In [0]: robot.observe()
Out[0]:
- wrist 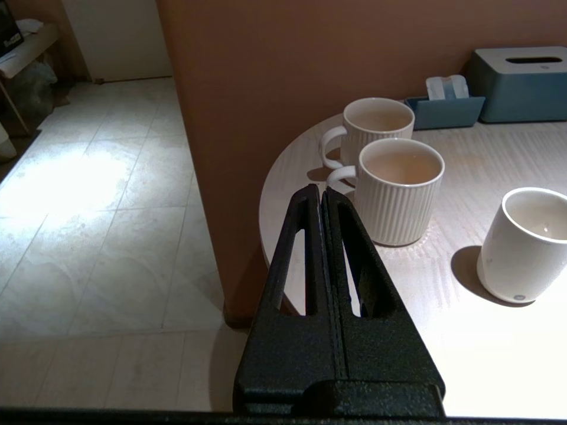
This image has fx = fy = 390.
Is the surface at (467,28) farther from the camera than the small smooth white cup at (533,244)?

Yes.

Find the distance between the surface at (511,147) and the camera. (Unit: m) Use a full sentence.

The camera sees the surface at (511,147) at a depth of 0.606m.

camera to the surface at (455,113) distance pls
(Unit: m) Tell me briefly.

Measured from the camera, the surface at (455,113) is 0.630m away.

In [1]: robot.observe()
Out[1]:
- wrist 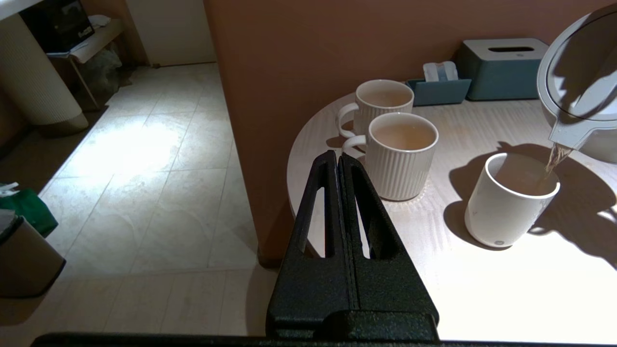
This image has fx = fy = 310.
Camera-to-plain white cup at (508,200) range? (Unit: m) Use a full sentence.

As far as I can tell, the plain white cup at (508,200) is 0.332m from the camera.

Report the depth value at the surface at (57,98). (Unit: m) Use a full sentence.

The camera sees the surface at (57,98) at a depth of 1.618m.

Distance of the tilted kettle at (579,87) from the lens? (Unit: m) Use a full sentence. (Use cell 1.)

The picture puts the tilted kettle at (579,87) at a depth of 0.322m.

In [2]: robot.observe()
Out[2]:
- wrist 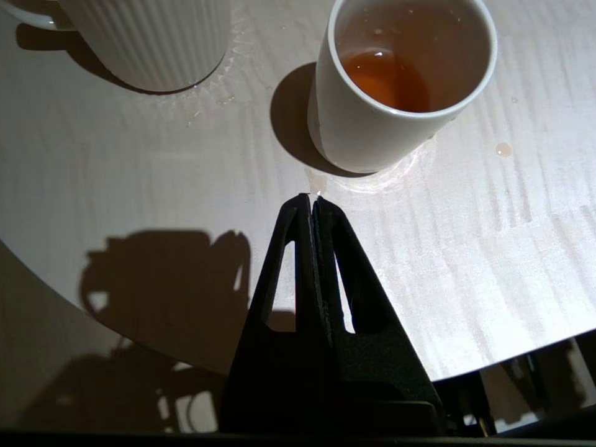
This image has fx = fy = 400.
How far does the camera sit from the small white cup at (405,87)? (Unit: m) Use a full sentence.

Measured from the camera, the small white cup at (405,87) is 0.246m away.

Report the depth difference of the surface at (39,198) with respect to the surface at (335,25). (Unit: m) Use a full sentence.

The camera's distance to the surface at (39,198) is greater than its distance to the surface at (335,25) by 0.048m.

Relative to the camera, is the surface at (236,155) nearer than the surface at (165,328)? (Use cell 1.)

No.

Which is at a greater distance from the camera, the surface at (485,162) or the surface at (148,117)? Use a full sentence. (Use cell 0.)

Of the two, the surface at (485,162) and the surface at (148,117), the farther is the surface at (148,117).

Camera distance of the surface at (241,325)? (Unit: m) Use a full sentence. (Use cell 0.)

The range from the camera to the surface at (241,325) is 1.160m.

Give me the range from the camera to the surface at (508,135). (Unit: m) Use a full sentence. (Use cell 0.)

The surface at (508,135) has a depth from the camera of 0.630m.

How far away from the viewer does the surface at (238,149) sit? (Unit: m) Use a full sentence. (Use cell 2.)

The estimated depth of the surface at (238,149) from the camera is 0.273m.

